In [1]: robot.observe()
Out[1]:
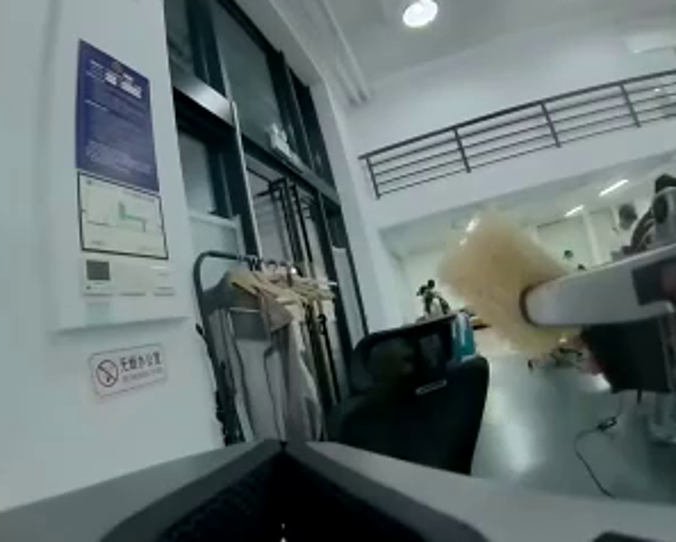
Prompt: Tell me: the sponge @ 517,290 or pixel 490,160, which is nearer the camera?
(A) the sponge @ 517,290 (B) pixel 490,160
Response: A

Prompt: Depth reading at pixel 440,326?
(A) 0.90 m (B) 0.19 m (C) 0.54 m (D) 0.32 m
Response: A

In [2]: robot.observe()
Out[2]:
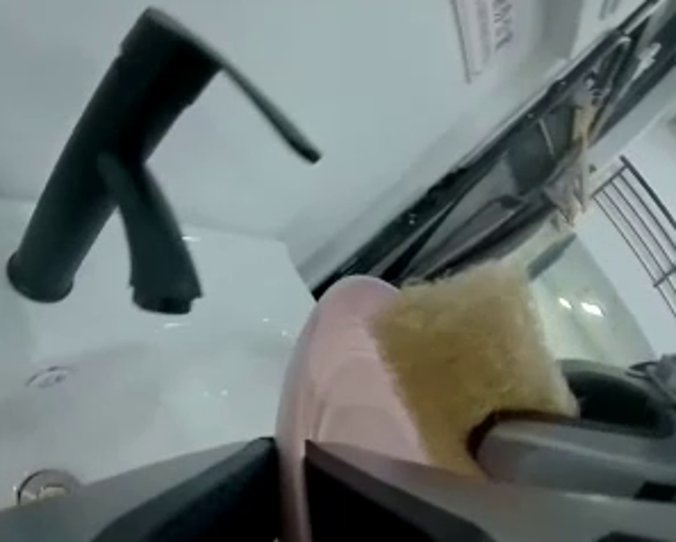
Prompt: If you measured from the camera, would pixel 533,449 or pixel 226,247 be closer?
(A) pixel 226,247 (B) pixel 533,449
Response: B

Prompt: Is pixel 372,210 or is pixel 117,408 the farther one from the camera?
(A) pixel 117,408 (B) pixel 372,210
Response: B

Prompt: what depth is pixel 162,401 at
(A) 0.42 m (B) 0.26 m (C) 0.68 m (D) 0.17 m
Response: B

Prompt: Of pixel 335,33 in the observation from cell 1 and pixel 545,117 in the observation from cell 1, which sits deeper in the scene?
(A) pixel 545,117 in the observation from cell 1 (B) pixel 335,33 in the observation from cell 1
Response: A

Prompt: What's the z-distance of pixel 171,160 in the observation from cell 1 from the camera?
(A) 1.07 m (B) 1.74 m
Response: A

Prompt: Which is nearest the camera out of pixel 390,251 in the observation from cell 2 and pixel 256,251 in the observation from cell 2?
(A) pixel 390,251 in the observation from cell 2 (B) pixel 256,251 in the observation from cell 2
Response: B

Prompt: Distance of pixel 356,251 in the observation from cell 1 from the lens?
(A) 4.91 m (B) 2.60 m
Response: A

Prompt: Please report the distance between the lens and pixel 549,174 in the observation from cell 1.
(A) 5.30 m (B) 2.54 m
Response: A

